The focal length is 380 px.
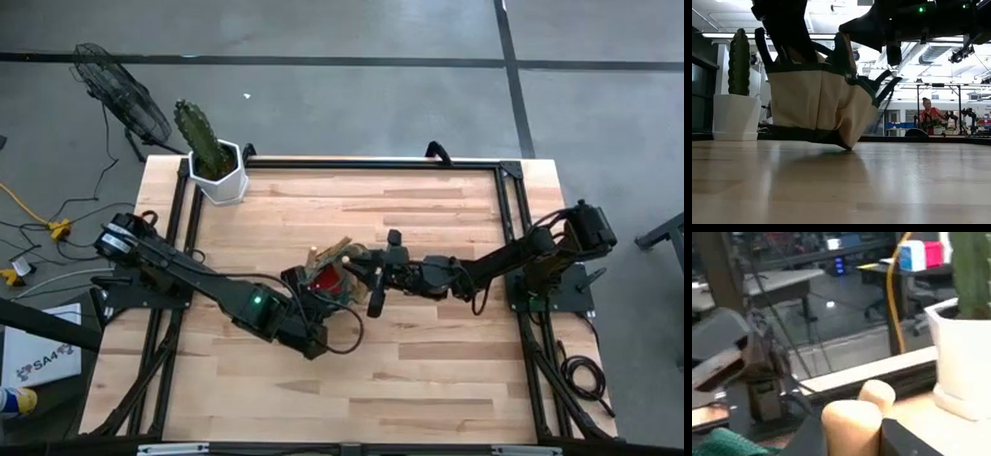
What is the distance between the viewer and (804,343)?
3659 millimetres

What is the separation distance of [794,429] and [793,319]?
3.120 meters

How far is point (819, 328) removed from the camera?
3.673m

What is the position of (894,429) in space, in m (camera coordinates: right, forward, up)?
(0.013, 0.096, -0.022)

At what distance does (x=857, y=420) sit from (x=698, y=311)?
0.925m

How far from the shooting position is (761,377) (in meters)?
0.527

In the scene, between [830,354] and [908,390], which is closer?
[908,390]

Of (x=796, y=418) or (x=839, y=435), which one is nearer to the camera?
(x=839, y=435)

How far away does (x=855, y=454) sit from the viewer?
93mm

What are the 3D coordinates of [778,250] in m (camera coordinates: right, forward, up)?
(-0.600, 3.598, 0.878)

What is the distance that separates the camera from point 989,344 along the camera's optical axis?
47.2 centimetres

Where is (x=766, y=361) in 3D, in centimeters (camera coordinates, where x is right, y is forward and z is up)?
(-10.0, 49.9, -2.4)

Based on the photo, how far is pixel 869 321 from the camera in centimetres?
379.1

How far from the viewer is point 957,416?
1.724 ft

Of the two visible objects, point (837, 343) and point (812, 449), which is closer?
point (812, 449)

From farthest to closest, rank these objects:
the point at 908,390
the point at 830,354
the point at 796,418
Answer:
the point at 830,354 → the point at 908,390 → the point at 796,418

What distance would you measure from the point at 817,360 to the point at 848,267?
98.9 centimetres

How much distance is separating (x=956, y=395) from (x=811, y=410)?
20.7 cm

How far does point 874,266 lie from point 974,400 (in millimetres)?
2273

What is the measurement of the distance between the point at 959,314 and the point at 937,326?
0.144 ft

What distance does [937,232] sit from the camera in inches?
95.50

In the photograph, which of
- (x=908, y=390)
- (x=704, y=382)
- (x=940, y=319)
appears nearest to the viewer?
(x=704, y=382)

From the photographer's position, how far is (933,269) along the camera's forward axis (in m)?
2.267
